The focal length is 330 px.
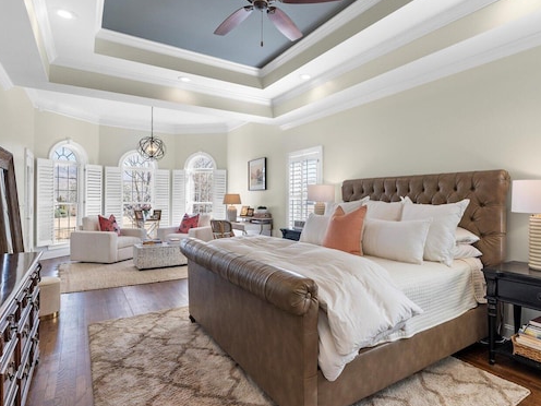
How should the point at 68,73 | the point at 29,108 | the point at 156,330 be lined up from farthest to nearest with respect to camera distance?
the point at 29,108
the point at 68,73
the point at 156,330

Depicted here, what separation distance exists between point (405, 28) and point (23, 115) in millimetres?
5814

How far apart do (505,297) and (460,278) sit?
32 centimetres

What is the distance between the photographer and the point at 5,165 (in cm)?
428

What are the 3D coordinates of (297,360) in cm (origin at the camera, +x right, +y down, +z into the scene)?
(15, 82, 174)

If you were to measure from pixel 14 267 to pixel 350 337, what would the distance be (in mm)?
2137

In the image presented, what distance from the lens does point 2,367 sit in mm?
1545

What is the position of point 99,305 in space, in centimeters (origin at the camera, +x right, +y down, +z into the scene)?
(-201, 122, 421)

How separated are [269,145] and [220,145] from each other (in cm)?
271

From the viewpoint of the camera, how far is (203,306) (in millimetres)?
3141

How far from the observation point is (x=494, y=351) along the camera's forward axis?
2.43 m

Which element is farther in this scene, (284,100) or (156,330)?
(284,100)

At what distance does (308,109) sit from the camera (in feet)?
16.9

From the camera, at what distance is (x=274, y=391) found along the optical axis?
197 centimetres

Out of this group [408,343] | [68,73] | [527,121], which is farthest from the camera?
[68,73]

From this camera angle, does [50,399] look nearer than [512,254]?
Yes

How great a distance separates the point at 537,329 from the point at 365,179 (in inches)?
94.1

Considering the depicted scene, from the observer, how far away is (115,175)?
8.57m

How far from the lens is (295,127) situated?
5.89m

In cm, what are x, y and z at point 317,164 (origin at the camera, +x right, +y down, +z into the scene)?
(77, -62, 530)

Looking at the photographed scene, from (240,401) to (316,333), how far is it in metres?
0.83

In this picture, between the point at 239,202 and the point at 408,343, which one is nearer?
the point at 408,343

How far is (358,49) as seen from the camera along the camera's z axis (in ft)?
12.3
